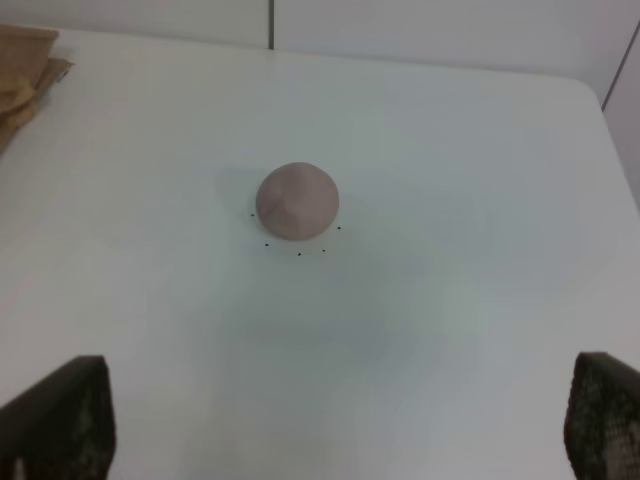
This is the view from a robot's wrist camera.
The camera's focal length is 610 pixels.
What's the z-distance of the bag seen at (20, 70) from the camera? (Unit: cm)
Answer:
59.6 centimeters
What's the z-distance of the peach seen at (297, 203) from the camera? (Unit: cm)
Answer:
48.8 centimeters
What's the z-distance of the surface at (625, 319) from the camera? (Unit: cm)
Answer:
47.2 centimeters
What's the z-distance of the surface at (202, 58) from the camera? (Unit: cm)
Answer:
68.3 centimeters
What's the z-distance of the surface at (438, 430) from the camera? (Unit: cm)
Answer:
40.4 centimeters
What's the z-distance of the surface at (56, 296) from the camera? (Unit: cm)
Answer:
46.1 centimeters
